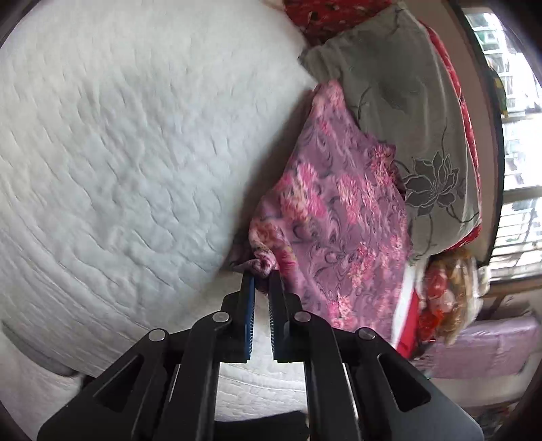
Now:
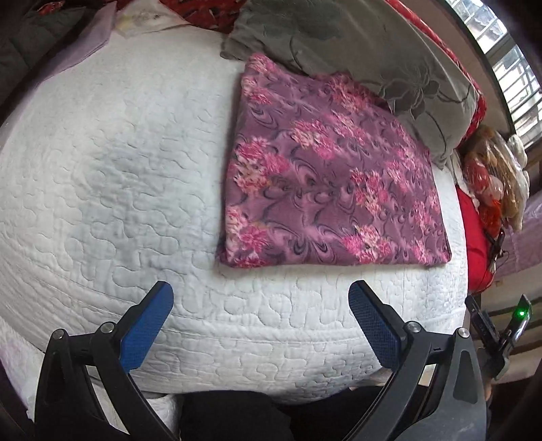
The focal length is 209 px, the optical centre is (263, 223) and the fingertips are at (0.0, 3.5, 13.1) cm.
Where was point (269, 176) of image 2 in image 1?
[310, 214]
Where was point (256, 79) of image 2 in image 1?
[325, 107]
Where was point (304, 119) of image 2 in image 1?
[347, 173]
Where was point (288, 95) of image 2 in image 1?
[341, 139]
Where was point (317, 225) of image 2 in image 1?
[316, 281]
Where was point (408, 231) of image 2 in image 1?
[369, 312]
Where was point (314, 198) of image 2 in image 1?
[325, 255]
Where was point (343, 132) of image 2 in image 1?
[366, 201]
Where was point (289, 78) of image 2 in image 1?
[348, 123]
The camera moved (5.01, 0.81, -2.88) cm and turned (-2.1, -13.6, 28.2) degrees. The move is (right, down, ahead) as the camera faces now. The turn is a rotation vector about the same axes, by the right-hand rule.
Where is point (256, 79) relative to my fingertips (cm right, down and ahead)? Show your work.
Match in image 1: (325, 107)
Lens distortion: large, but it has little effect on this depth
Without the rotation = (325, 107) rotated by (2.1, 13.6, -28.2) degrees = (311, 59)
Disparity in x = 311 - 256 = 55 px
Pixels from centre = 311 - 263 = 48 px
Depth = (focal length × move right - pixels from centre × move ahead) / disparity = (209 × 5.01 - 48 × (-2.88)) / 55 = (1047.09 - (-138.24)) / 55 = 1185.33 / 55 = 21.6 cm
Right of the camera ≈ -0.8 cm
Down from the camera ≈ -17.8 cm
Offset = (right, down, depth) - fingertips = (-0.8, -17.8, 21.6) - (0.0, 3.5, 13.1) = (-0.8, -21.3, 8.5) cm
Would the fingertips close on that exact spot? no
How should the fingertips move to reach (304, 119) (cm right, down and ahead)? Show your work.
Match in image 1: (347, 173)
Lens distortion: large, but it has little effect on this depth
Without the rotation = (347, 173) rotated by (2.1, 13.6, -28.2) degrees = (369, 107)
Disparity in x = 369 - 304 = 65 px
Pixels from centre = 369 - 263 = 106 px
Depth = (focal length × move right - pixels from centre × move ahead) / disparity = (209 × 5.01 - 106 × (-2.88)) / 65 = (1047.09 - (-305.28)) / 65 = 1352.37 / 65 = 20.8 cm
Right of the camera ≈ 4.6 cm
Down from the camera ≈ -11.3 cm
Offset = (right, down, depth) - fingertips = (4.6, -11.3, 20.8) - (0.0, 3.5, 13.1) = (4.6, -14.8, 7.7) cm
Would the fingertips close on that exact spot? no
